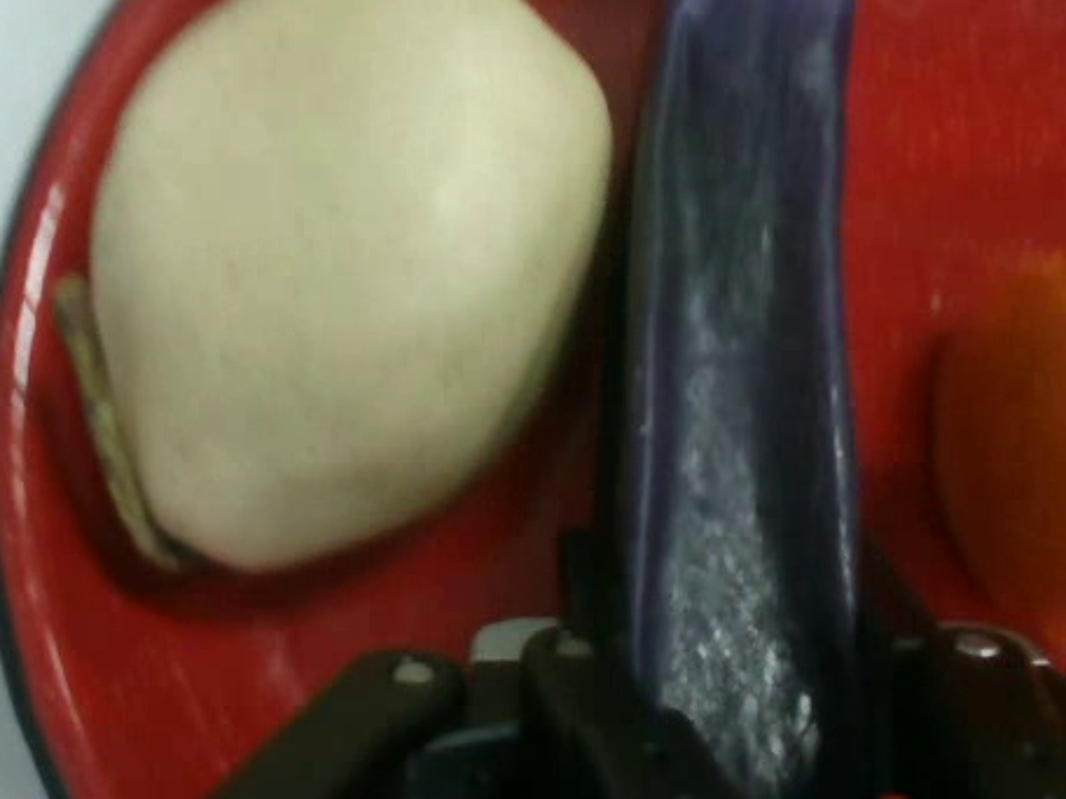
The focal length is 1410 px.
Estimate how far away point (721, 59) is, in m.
0.18
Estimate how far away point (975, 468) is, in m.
0.21
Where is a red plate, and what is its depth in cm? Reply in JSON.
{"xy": [1039, 87], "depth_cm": 24.7}
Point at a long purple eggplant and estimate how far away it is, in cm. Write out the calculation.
Location: (739, 461)
Edges: (627, 303), (842, 303)
Apparent size = 842 - 627 = 215 px
True size ≈ 2.6 cm
Distance = focal length × true size / apparent size = 1410 × 2.6 / 215 = 17.1 cm
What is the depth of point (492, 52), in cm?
19.6
